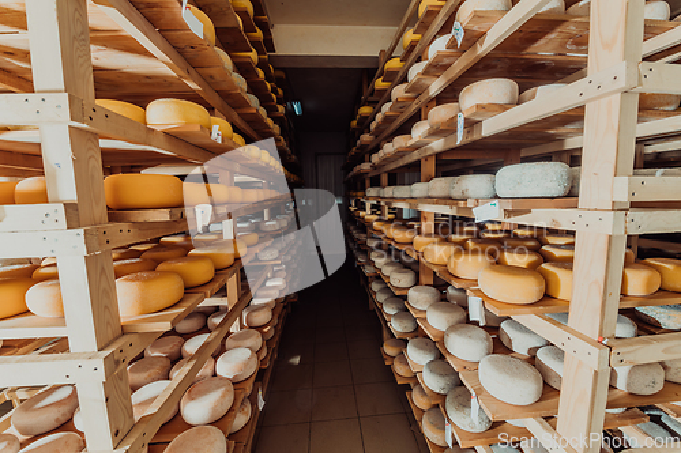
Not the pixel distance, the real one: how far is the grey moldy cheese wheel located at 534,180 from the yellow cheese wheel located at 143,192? Around 134.7 cm, point to point.
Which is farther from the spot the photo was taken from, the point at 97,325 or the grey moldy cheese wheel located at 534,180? It's the grey moldy cheese wheel located at 534,180.
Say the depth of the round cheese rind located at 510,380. Roughly 125.8 cm.
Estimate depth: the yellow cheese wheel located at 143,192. 113.4 cm from the camera.
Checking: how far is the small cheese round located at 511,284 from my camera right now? Looks like 120.0 cm.
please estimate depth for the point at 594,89 Roughly 93.3 cm.
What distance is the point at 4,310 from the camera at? It's about 106.2 cm away.
